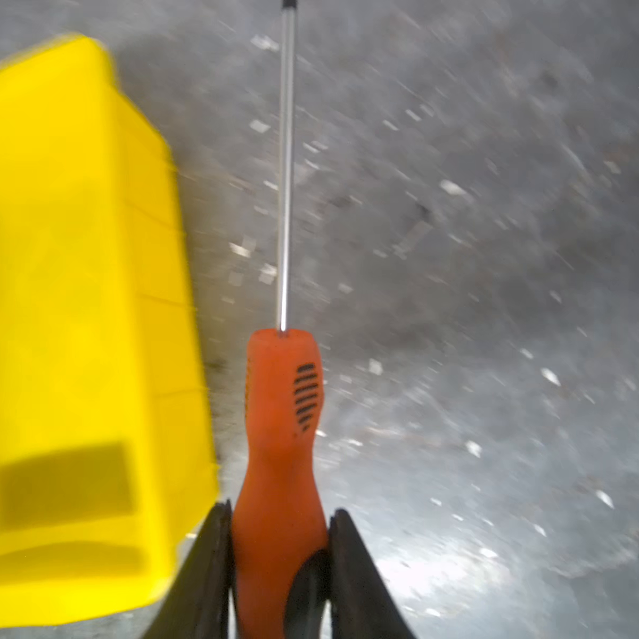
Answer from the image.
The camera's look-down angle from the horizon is 80°.
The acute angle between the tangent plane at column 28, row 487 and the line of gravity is 89°.
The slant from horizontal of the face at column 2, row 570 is 88°.
